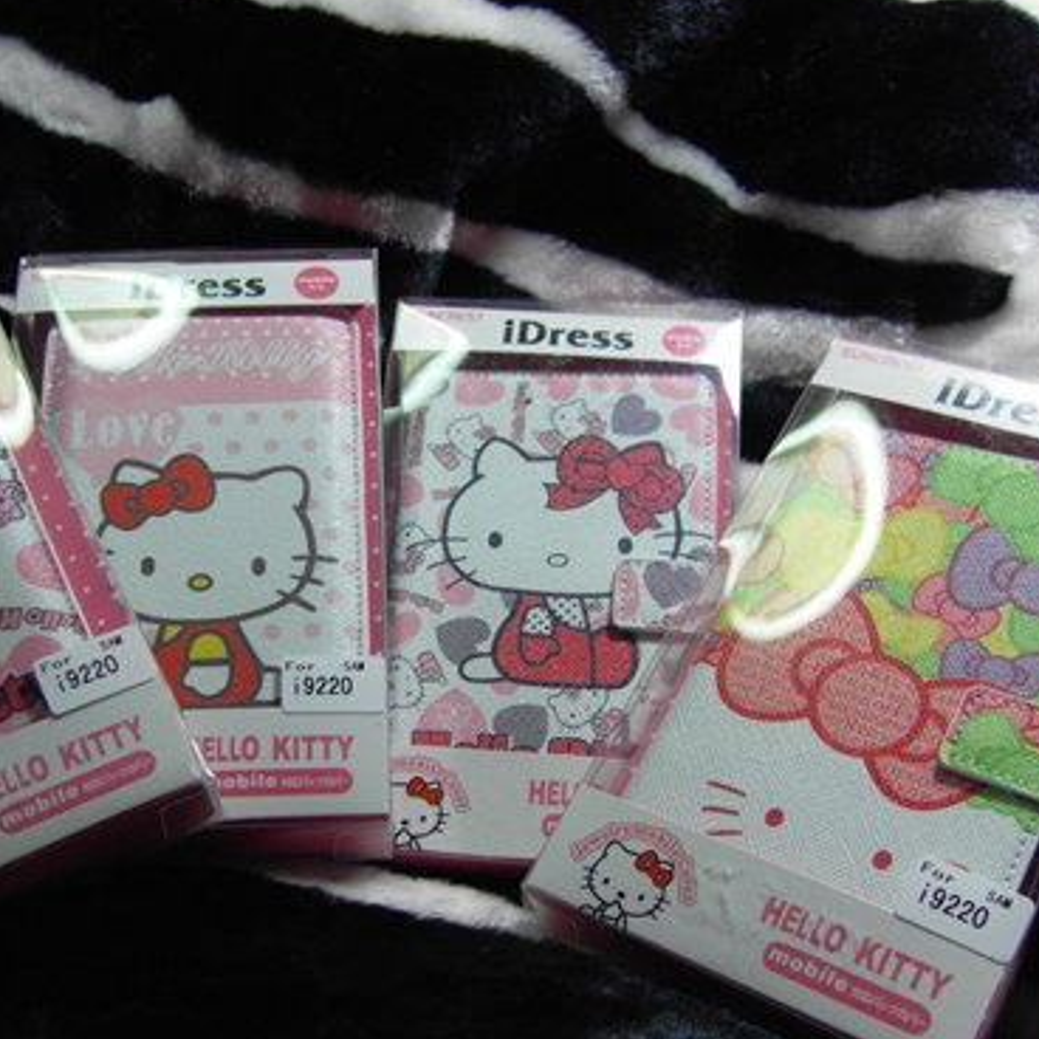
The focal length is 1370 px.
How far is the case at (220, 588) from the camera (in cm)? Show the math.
Opposite edges: (227, 251), (243, 847)
Actual span ~ 16.4 cm
Span in pixels = sqrt((243 - 227)**2 + (847 - 251)**2) = 596 px
Depth = focal length * actual span / span in pixels = 1370 * 16.4 / 596 = 37.7 cm
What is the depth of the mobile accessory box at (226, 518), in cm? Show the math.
Opposite edges: (219, 254), (234, 842)
Actual span ~ 16.1 cm
Span in pixels = sqrt((234 - 219)**2 + (842 - 254)**2) = 588 px
Depth = focal length * actual span / span in pixels = 1370 * 16.1 / 588 = 37.5 cm
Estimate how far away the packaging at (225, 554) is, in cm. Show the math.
Opposite edges: (221, 254), (237, 843)
Actual span ~ 16.2 cm
Span in pixels = sqrt((237 - 221)**2 + (843 - 254)**2) = 589 px
Depth = focal length * actual span / span in pixels = 1370 * 16.2 / 589 = 37.7 cm
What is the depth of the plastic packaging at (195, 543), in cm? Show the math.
Opposite edges: (221, 254), (237, 843)
Actual span ~ 16.2 cm
Span in pixels = sqrt((237 - 221)**2 + (843 - 254)**2) = 589 px
Depth = focal length * actual span / span in pixels = 1370 * 16.2 / 589 = 37.7 cm
